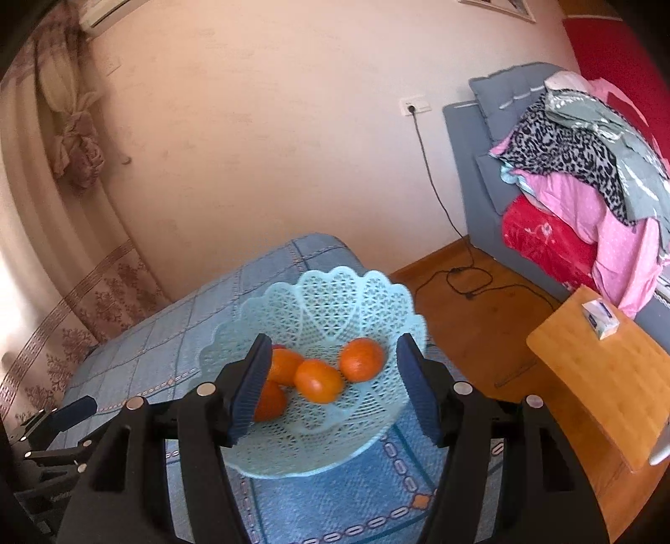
> For the light blue basket at (335, 444) and the spot at (322, 458), whose distance to the camera is larger?
The light blue basket at (335, 444)
> So how far is the blue cloth at (138, 335) from the light blue basket at (335, 444)?
54.7 cm
> what depth is the blue cloth at (138, 335) at
46.5 cm
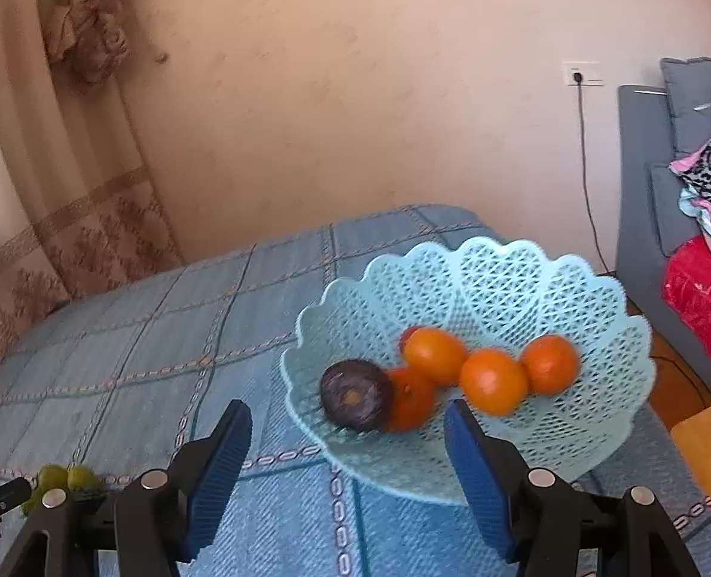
> For the light blue lattice basket at (499, 287) and the spot at (188, 28), whose distance to the camera is larger?
The spot at (188, 28)
> So how far is the spot at (476, 130) from the spot at (441, 128)?
12.2 cm
> what depth is the green fruits at (62, 478) at
19.5 cm
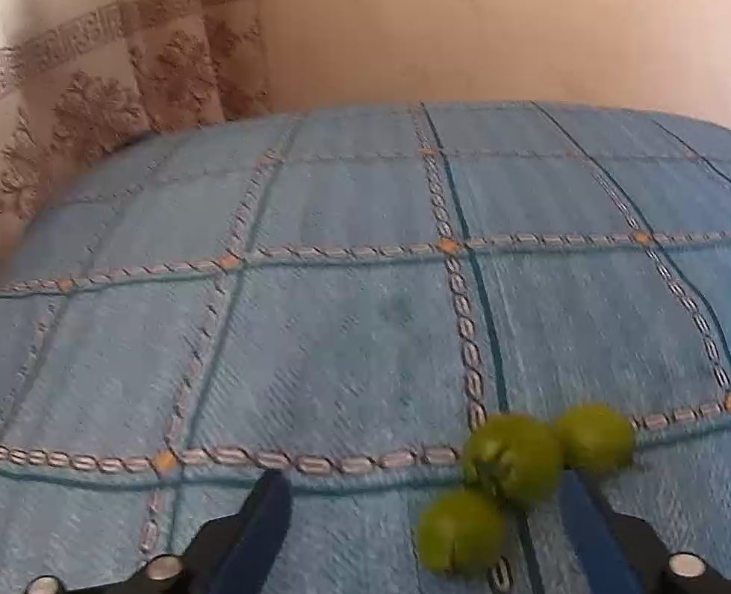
> For the blue checked cloth at (319, 347) and the spot at (257, 72), whose distance to the camera is larger?
The spot at (257, 72)
> So how far is the spot at (266, 9) from the blue checked cloth at (319, 347)?
103.5 cm
> what depth is the spot at (251, 448) at
16.7 cm
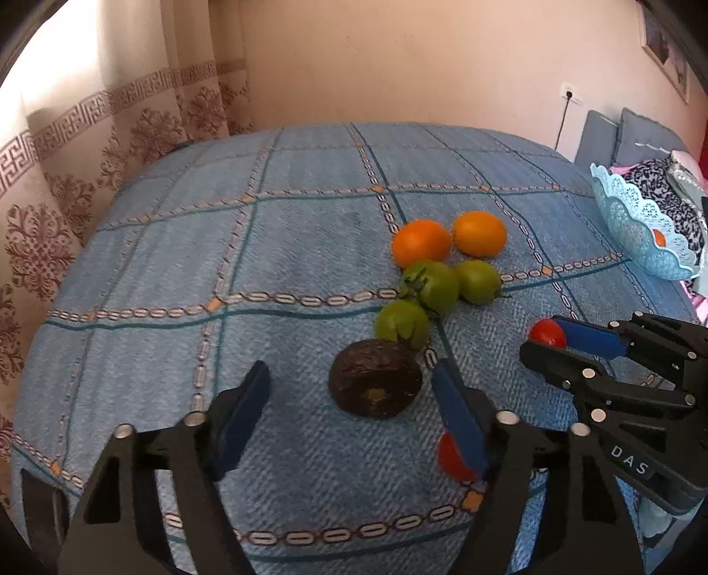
> For the spot at (556, 342) and the spot at (163, 262), whose distance to the camera is larger?
The spot at (163, 262)
> So how far is the dark wrinkled fruit at (375, 384) from the spot at (142, 430)?
12.9 cm
> what depth is the spot at (404, 353) at
10.9 cm
